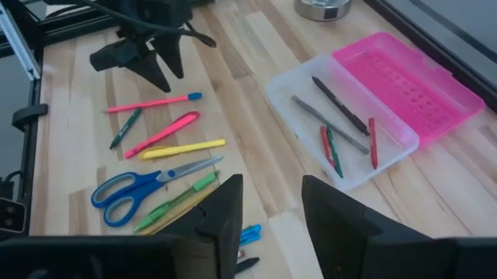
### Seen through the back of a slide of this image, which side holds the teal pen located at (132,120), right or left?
right

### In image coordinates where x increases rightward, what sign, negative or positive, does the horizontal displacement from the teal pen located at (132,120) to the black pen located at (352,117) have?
positive

